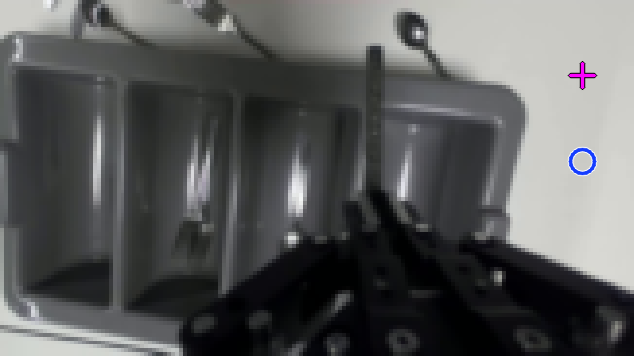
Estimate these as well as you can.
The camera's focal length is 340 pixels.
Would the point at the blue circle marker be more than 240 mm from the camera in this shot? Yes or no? yes
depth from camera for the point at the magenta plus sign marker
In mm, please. 384 mm
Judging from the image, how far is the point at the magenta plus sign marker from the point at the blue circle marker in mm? 99 mm
